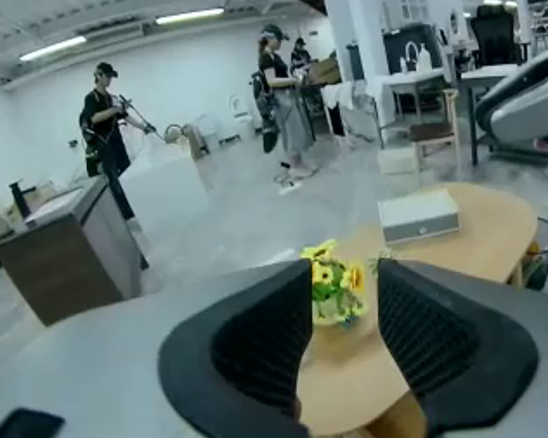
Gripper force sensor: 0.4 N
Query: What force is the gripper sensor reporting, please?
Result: 0.4 N
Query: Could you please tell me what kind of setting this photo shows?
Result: A large indoor workspace
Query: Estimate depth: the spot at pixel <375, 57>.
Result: 2.51 m
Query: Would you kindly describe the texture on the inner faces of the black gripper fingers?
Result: Ridged, with fine parallel lines
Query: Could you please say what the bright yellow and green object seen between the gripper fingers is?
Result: It is a small bunch of yellow flowers with green leaves.
